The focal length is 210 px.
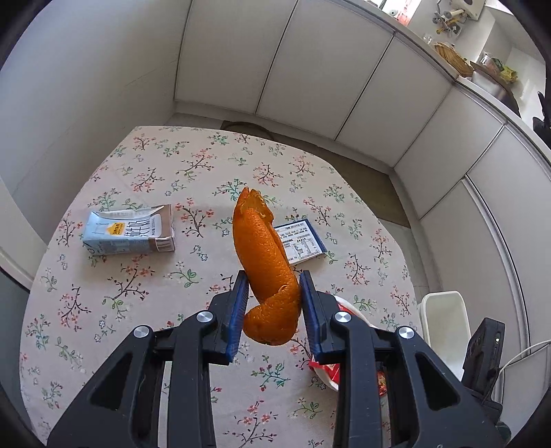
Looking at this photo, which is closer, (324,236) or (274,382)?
(274,382)

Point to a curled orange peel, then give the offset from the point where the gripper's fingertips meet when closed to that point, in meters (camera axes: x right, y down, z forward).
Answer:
(265, 265), offset (-0.005, -0.015, -0.026)

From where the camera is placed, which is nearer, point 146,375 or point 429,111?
point 146,375

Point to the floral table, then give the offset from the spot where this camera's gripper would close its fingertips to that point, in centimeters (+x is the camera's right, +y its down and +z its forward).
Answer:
(138,293), offset (-15.5, 4.2, 6.5)

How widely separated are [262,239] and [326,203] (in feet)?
0.943

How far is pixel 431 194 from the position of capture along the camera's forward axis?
2.501ft

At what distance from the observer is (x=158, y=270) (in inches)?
8.66

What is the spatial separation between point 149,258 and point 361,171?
1.066 m

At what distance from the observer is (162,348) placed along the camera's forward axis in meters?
0.060

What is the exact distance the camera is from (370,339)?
0.061m

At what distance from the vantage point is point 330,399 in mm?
185

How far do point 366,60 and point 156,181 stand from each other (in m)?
0.884

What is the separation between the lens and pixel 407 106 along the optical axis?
2.436ft

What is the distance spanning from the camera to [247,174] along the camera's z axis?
34.6 cm

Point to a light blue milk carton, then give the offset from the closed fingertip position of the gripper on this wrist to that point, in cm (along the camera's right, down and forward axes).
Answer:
(129,234), offset (-16.5, -2.4, 6.9)

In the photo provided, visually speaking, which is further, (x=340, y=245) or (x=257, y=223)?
(x=340, y=245)

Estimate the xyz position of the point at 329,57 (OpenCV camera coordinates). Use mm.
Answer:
(214, -666, 627)

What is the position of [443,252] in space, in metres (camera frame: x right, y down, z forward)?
(0.673, 0.109, 0.650)

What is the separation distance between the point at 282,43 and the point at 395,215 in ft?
3.013

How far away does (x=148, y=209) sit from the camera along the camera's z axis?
0.763 ft

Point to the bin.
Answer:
[446,331]
